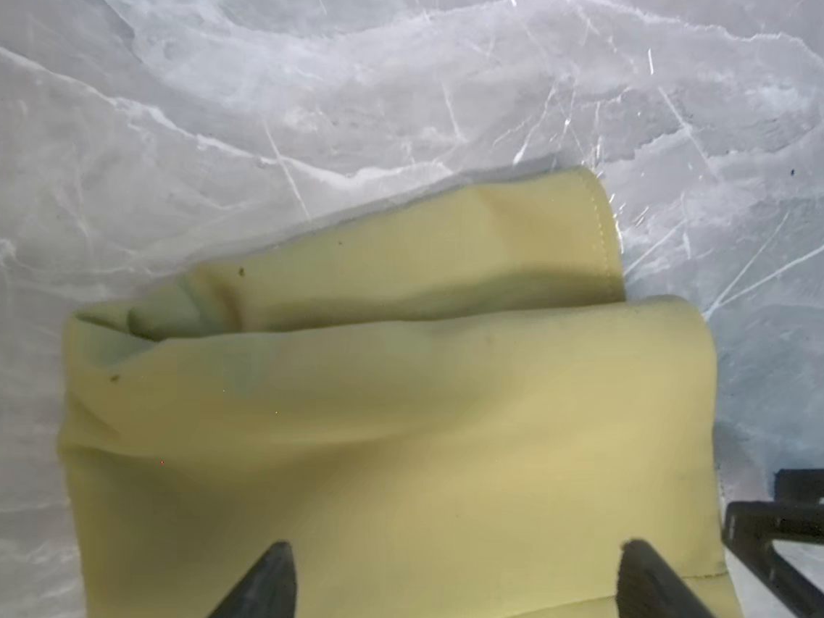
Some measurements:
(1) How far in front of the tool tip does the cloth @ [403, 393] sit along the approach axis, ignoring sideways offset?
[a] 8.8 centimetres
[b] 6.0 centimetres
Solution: b
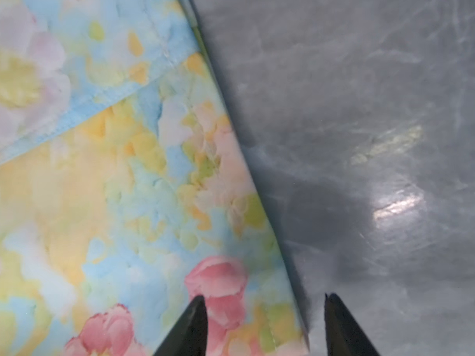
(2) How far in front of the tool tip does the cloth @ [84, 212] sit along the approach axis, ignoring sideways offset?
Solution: 2.6 centimetres.
